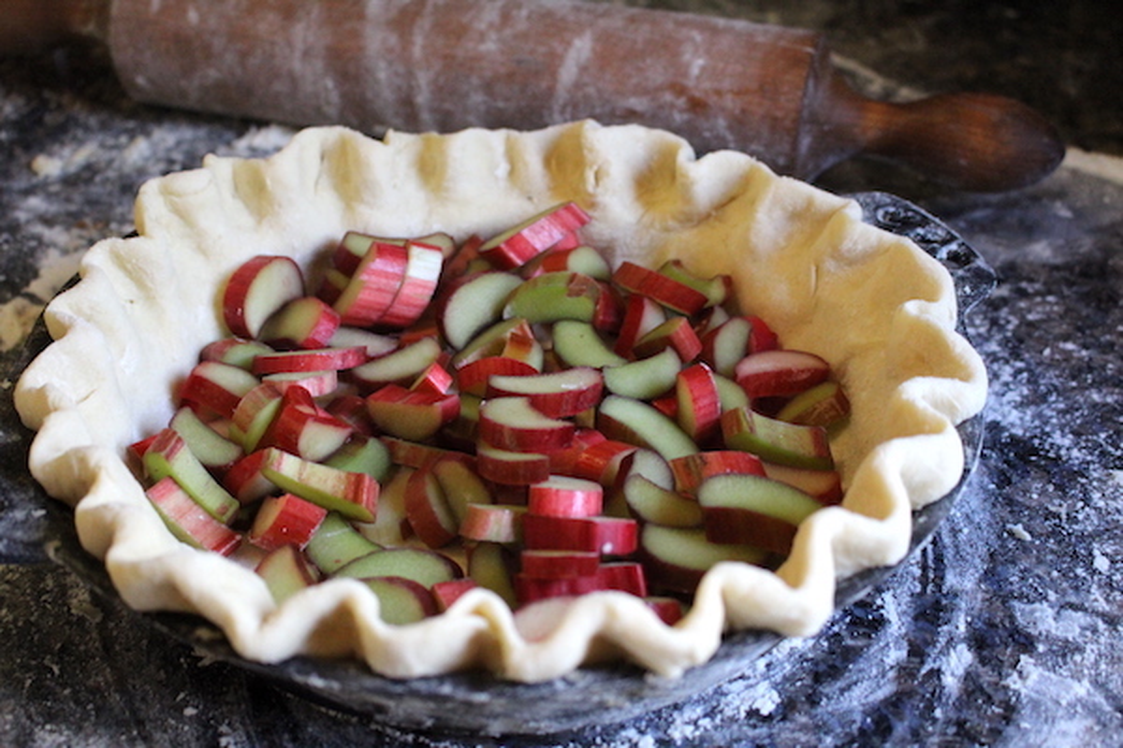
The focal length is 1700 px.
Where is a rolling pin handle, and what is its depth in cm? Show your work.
Position in the image: (944, 137)
Edge pixels: (816, 107), (1064, 156)
Size in the image = sqrt((1064 - 816)^2 + (156 - 107)^2) = 253 px
Actual size ≈ 8.2 cm
Depth = focal length * actual size / size in the image = 1700 * 8.2 / 253 = 55.1 cm
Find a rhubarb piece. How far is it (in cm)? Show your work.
Position in the image: (403, 565)
Edge pixels: (339, 569), (459, 567)
Size in the image = sqrt((459 - 339)^2 + (569 - 567)^2) = 120 px
Actual size ≈ 2.8 cm
Depth = focal length * actual size / size in the image = 1700 * 2.8 / 120 = 39.7 cm
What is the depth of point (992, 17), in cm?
70.7
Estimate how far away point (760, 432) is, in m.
0.427
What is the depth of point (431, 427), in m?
0.437
